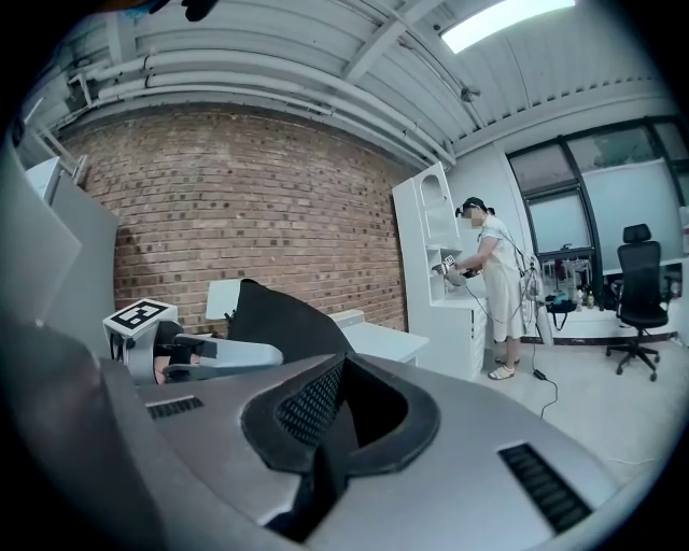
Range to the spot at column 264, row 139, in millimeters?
~950 millimeters
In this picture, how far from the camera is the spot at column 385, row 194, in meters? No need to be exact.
~1.56 meters
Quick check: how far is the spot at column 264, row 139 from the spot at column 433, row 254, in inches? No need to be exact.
~67 inches
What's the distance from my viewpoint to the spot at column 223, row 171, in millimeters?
~808 millimeters
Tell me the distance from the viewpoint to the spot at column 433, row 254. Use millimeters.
~1385 millimeters
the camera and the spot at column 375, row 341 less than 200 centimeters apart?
yes
